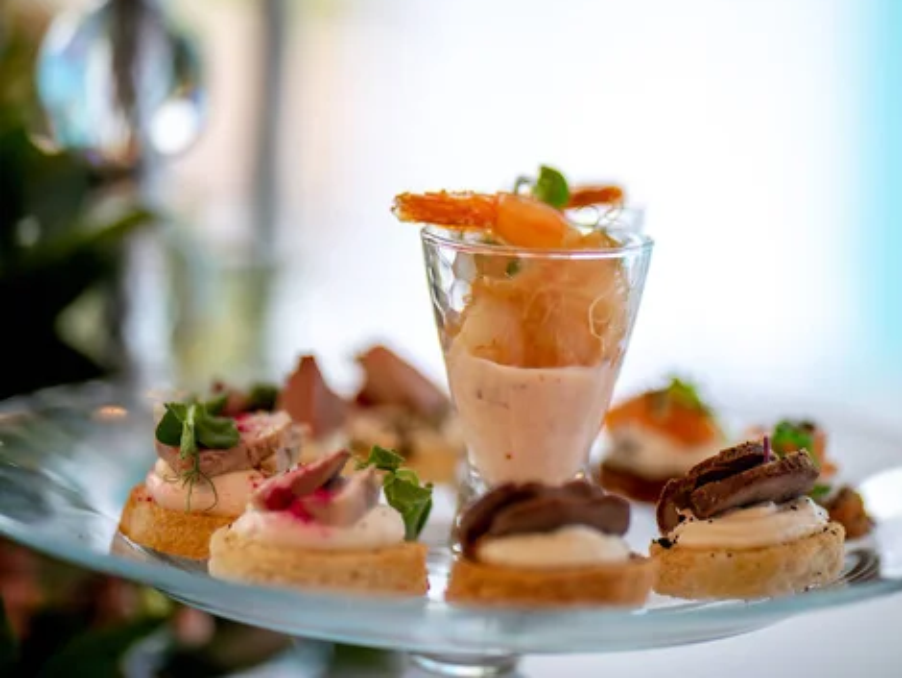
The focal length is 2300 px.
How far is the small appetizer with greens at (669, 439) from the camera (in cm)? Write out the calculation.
Endpoints: (601, 480), (702, 398)
Actual size: about 4.1 cm
Size in the image = sqrt((702 - 601)^2 + (480 - 398)^2) = 130 px
Distance from the camera = focal length * actual size / size in the image = 2300 * 4.1 / 130 = 72.5 cm
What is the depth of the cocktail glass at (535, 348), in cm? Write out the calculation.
Endpoints: (466, 235), (466, 499)
Actual size: about 6.7 cm
Size in the image = 499 - 235 = 264 px
Distance from the camera = focal length * actual size / size in the image = 2300 * 6.7 / 264 = 58.4 cm
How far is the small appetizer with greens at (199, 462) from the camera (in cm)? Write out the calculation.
Endpoints: (258, 388), (189, 559)
Actual size: about 4.7 cm
Size in the image = sqrt((258 - 189)^2 + (559 - 388)^2) = 184 px
Distance from the camera = focal length * actual size / size in the image = 2300 * 4.7 / 184 = 58.8 cm
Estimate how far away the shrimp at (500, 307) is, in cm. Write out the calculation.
Endpoints: (395, 199), (618, 346)
Actual size: about 6.6 cm
Size in the image = sqrt((618 - 395)^2 + (346 - 199)^2) = 267 px
Distance from the camera = focal length * actual size / size in the image = 2300 * 6.6 / 267 = 56.9 cm
